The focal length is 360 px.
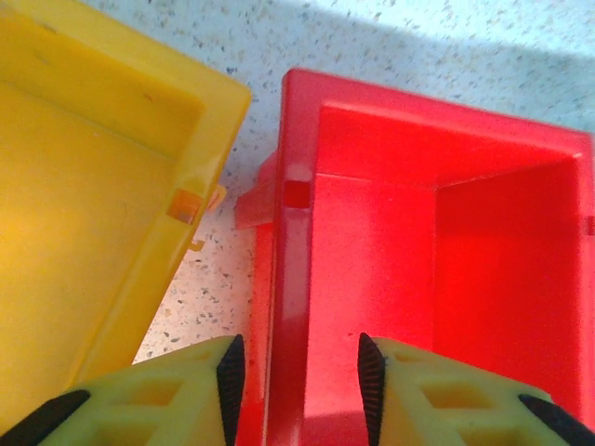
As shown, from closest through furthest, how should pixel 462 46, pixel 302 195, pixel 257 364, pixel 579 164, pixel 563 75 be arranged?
pixel 302 195 → pixel 579 164 → pixel 257 364 → pixel 462 46 → pixel 563 75

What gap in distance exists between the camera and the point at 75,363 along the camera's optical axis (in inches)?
5.53

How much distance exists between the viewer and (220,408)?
7.2 cm

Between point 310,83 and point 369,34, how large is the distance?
123 millimetres

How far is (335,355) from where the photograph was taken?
0.579 ft

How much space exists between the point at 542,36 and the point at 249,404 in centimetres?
28.7

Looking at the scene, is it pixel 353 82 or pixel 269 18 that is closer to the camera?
pixel 353 82

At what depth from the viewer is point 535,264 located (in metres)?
0.144

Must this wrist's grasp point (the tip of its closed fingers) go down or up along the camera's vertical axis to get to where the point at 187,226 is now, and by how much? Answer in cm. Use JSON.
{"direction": "up", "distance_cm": 3.3}

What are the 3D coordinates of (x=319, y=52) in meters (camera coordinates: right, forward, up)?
(0.011, 0.186, 0.088)

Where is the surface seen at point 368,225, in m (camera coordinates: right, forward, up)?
(0.036, 0.186, -0.001)

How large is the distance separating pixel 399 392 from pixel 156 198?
12.7 centimetres

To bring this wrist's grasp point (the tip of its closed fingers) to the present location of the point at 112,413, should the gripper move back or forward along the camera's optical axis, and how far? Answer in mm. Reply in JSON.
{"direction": "back", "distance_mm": 36}

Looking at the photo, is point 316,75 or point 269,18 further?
point 269,18

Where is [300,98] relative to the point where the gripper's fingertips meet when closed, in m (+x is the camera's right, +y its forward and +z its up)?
(0.000, 0.004, 0.067)

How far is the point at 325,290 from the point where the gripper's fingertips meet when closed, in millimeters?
85

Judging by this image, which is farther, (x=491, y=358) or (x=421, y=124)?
(x=491, y=358)

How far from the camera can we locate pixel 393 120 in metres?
0.107

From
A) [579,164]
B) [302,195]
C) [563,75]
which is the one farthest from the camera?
[563,75]

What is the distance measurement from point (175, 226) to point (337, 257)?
0.107 m

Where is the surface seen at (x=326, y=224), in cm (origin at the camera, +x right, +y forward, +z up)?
(1.4, 17.9, -0.1)

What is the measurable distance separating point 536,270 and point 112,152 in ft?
0.588

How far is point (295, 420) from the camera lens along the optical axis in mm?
91

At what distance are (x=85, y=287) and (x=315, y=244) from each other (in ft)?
0.329

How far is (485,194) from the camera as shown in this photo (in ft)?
0.547

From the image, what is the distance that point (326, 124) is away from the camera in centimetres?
11.3

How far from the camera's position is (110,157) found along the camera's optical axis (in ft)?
0.491
